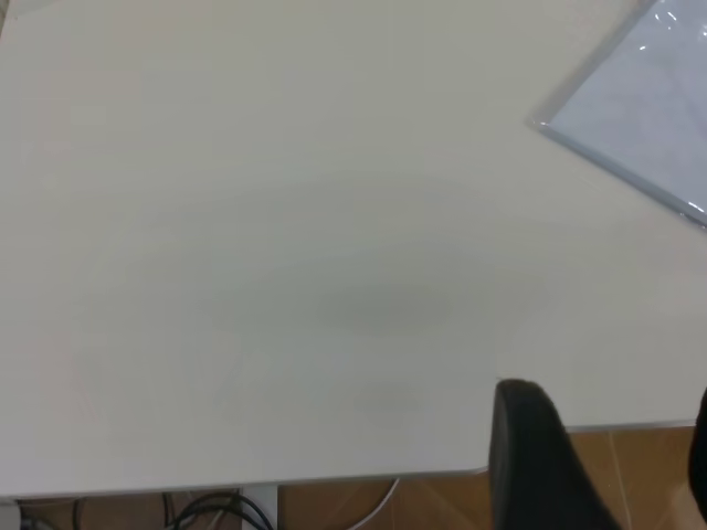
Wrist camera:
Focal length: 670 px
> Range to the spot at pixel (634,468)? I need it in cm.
129.9 cm
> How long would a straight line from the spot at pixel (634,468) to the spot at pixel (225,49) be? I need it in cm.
110.3 cm
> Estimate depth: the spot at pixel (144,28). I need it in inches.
24.4 in
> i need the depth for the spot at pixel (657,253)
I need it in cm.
51.4 cm
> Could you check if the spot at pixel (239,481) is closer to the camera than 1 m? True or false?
true
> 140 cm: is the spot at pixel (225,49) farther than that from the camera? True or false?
false
